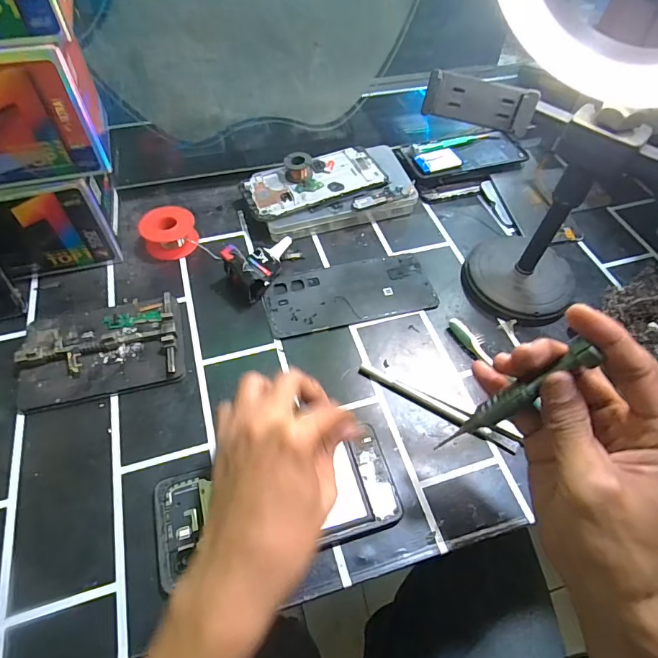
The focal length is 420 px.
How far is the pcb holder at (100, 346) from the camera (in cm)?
36.4
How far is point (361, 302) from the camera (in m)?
0.414
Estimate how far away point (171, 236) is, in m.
0.424
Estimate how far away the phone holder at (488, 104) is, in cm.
30.6
